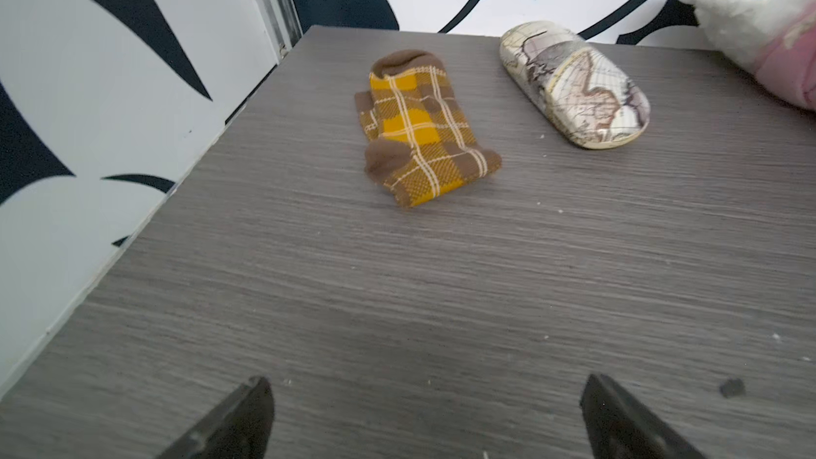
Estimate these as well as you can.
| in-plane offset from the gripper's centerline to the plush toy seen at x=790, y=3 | 27.0cm right, then 10.6cm up |
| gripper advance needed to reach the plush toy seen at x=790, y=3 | 21.5cm |
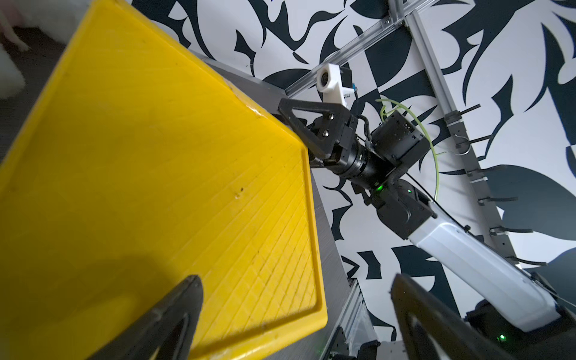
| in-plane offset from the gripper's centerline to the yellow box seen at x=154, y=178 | 7.7cm left, then 3.5cm up |
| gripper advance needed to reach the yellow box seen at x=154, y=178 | 3.7cm |
